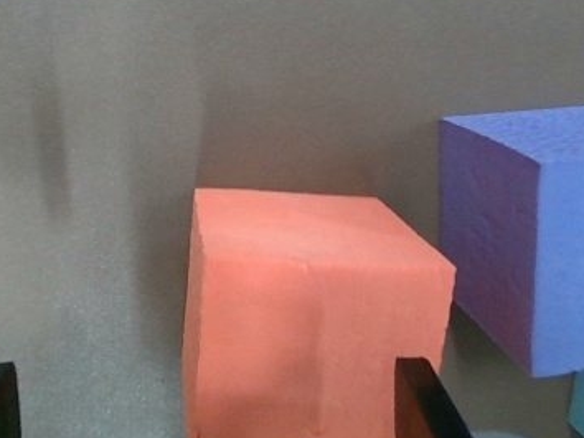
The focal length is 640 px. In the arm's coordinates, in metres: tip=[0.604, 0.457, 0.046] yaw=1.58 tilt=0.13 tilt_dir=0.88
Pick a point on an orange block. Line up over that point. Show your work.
Orange block: at (312, 334)
Where the gripper would land: (207, 370)
Error right in the picture ≈ 0.024 m
Error up in the picture ≈ 0.016 m
Picture right, in the arm's axes = (cos(yaw), sin(yaw)) = (cos(1.58), sin(1.58)) = (-0.009, 1.000)
Picture up, in the arm's axes = (-sin(yaw), cos(yaw)) = (-1.000, -0.009)
Move = error right × picture right + error up × picture up = 0.024 × (-0.009, 1.000) + 0.016 × (-1.000, -0.009) = (-0.016, 0.024) m
New position = tip + move = (0.604, 0.457) + (-0.016, 0.024) = (0.588, 0.481) m
Distance to move = √((-0.016)² + 0.024²) = 0.029 m
Lined up already (within 0.02 m)? 0.029 ≥ 0.02, so no
